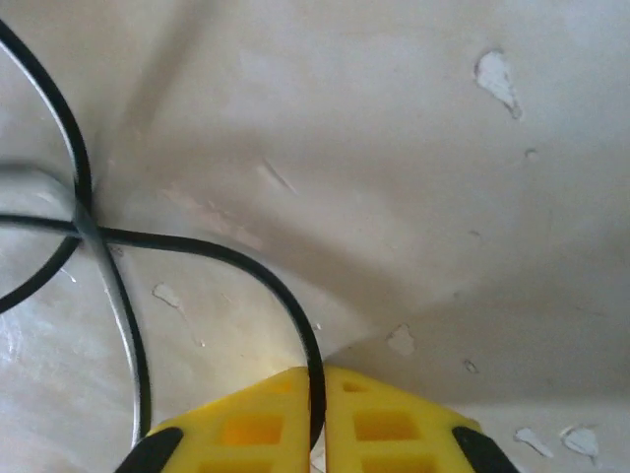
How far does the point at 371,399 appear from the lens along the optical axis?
7.3 cm

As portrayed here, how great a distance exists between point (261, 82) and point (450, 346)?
0.216ft

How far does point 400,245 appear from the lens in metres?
0.08

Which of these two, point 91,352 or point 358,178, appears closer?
point 358,178

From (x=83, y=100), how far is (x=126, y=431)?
0.287 ft

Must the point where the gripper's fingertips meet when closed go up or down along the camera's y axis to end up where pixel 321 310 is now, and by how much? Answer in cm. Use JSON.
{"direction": "up", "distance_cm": 2.0}

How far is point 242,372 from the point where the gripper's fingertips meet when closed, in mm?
19

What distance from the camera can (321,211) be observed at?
7.7 centimetres

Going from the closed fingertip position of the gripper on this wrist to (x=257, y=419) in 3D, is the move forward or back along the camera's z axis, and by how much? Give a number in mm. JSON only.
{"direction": "back", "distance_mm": 23}

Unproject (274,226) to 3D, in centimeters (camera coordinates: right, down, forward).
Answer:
(-0.8, -0.3, 7.9)

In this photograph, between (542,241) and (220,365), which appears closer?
(542,241)

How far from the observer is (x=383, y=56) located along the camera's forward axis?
0.215 ft

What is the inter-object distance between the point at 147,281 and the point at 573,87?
0.09 meters

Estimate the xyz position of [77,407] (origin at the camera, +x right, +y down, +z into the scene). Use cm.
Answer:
(-6.7, 4.7, 10.7)

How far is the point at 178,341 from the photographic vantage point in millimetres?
94

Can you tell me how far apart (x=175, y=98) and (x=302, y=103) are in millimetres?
25

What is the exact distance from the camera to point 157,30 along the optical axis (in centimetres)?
7.0

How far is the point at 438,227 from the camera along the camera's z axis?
74 mm

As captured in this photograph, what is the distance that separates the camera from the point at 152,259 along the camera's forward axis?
87 mm

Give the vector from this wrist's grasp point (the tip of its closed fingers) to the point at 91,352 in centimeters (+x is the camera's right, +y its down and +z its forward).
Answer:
(-5.9, -0.6, 0.6)

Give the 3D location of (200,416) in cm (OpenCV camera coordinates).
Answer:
(-2.0, 3.1, 6.7)

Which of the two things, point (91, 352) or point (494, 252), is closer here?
point (494, 252)

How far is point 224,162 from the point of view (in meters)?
0.08

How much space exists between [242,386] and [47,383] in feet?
0.19

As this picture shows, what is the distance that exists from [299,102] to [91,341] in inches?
3.12
